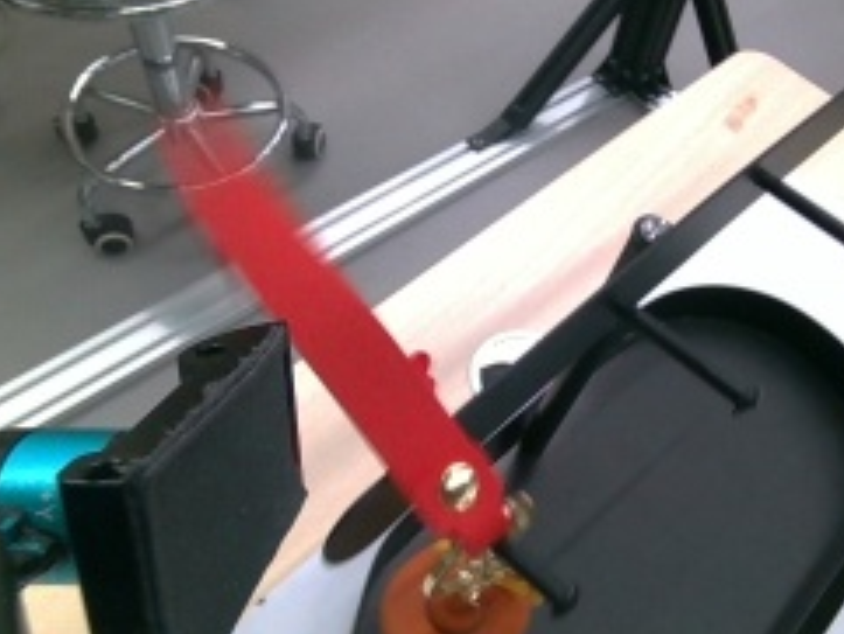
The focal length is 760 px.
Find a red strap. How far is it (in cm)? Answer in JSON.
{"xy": [369, 373], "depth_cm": 15.2}
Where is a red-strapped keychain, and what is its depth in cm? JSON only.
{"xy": [457, 607], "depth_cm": 19.2}
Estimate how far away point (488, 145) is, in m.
1.353
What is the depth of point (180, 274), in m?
1.118
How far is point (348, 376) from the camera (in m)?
0.151
